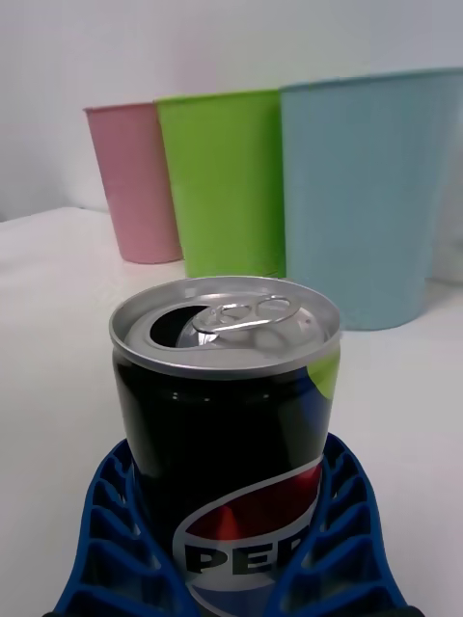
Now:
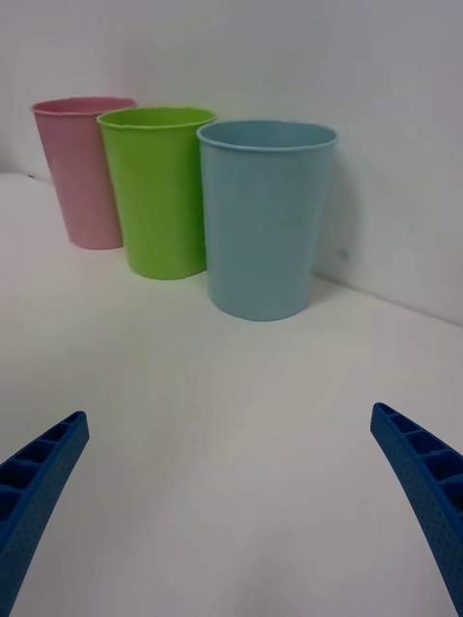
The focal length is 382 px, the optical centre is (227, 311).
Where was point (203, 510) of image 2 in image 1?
out of view
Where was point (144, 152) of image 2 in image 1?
[209, 128]
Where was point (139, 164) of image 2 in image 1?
[203, 143]
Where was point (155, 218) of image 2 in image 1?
[222, 211]
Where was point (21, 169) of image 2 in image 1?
[76, 201]
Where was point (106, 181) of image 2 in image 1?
[163, 183]
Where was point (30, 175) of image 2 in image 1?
[81, 207]
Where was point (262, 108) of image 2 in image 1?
[347, 77]
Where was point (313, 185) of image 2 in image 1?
[443, 132]
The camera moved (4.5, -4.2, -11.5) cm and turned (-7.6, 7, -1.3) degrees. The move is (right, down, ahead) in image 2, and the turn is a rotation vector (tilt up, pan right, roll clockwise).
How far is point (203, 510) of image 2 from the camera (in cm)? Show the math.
Same point in image 1: out of view, so can't triangulate
Depth by eye ~ 30.4 cm
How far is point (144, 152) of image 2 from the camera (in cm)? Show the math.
Same point in image 1: (209, 128)
Lens distortion: small
With the camera's turn undone = (209, 128) rotated by (7.6, -7, 1.3) degrees = (164, 57)
Parallax in y = 57 - 152 = -95 px
Pixels from centre = 57 - 311 = -254 px
Depth = (focal length * move down - pixels from centre * move ahead) / parallax = (382 * (-4.2) - (-254) * (-11.5)) / (-95) = (-1604.4 - 2921) / (-95) = -4525.4 / (-95) = 47.6 cm
